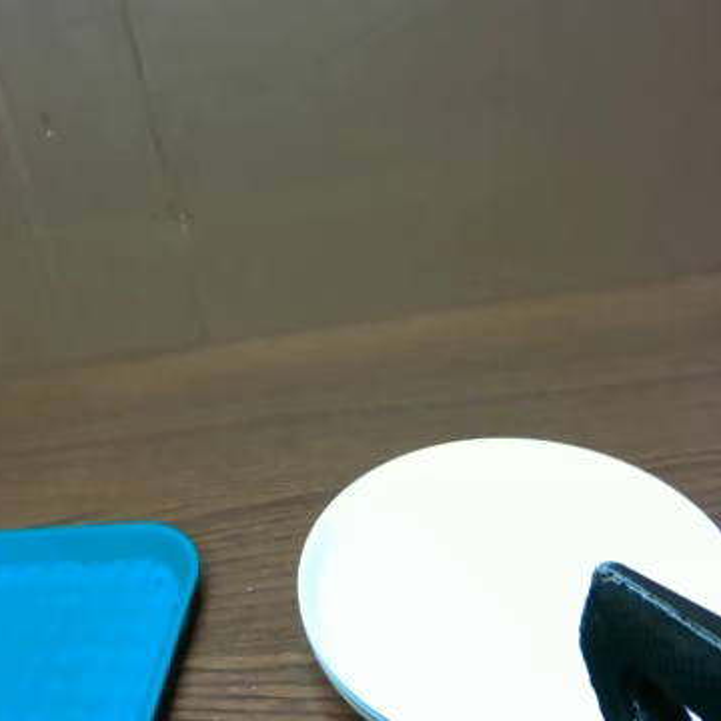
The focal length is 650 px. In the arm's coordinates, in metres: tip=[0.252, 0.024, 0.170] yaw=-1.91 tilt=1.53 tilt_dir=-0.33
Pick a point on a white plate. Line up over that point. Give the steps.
White plate: pixel (495, 581)
Going straight down, the gripper lands: below the picture
Error right in the picture ≈ 0.073 m
Error up in the picture ≈ 0.162 m
Picture right, in the arm's axes = (cos(yaw), sin(yaw)) = (cos(-1.91), sin(-1.91)) = (-0.333, -0.943)
Picture up, in the arm's axes = (-sin(yaw), cos(yaw)) = (0.943, -0.333)
Move = error right × picture right + error up × picture up = 0.073 × (-0.333, -0.943) + 0.162 × (0.943, -0.333) = (0.128, -0.123) m
Goal = tip + move = (0.252, 0.024) + (0.128, -0.123) = (0.380, -0.099) m
Distance to move = √(0.128² + (-0.123)²) = 0.178 m
Lined up before the move (within 0.02 m)? 0.178 ≥ 0.02, so no
